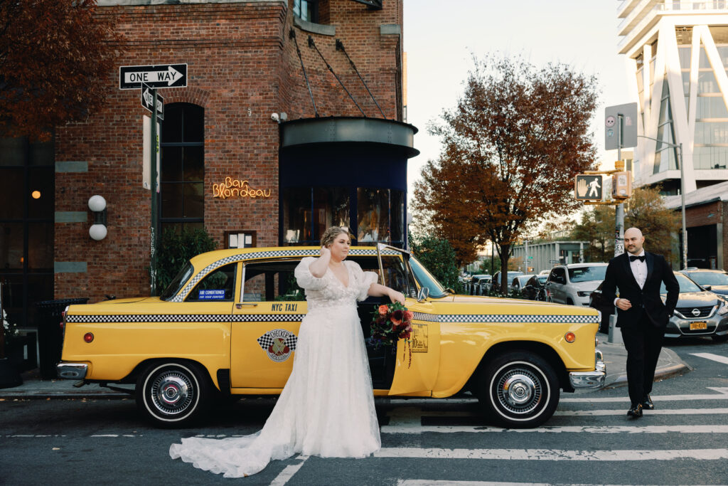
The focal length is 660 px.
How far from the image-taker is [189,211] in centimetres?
1498

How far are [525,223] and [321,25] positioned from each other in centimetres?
1145

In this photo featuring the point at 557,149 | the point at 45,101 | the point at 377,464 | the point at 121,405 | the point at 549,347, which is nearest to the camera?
the point at 377,464

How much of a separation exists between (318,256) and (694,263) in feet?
177

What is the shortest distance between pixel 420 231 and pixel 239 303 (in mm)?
37372

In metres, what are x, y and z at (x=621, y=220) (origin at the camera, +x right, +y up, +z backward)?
(5.92, 0.52, -15.08)

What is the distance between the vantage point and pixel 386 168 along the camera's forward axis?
15969 mm

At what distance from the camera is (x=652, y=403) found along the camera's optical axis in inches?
308

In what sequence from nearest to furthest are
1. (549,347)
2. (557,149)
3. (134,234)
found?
(549,347) < (134,234) < (557,149)

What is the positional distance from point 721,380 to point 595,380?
4344mm

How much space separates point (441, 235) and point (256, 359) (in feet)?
63.8

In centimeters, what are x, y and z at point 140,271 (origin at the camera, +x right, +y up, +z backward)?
(-493, -63, -1447)

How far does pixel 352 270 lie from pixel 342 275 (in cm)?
14

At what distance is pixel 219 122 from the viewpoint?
14.7 meters

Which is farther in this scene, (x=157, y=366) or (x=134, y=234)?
(x=134, y=234)

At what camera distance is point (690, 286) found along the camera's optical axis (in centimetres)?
1564

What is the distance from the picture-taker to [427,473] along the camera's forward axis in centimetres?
505

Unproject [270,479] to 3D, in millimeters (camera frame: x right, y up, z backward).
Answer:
(-707, -1785, -4965)

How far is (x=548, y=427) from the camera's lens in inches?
260

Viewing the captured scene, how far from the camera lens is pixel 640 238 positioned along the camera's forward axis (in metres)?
7.12

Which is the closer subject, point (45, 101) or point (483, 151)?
point (45, 101)

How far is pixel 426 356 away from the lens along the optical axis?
6.34 meters
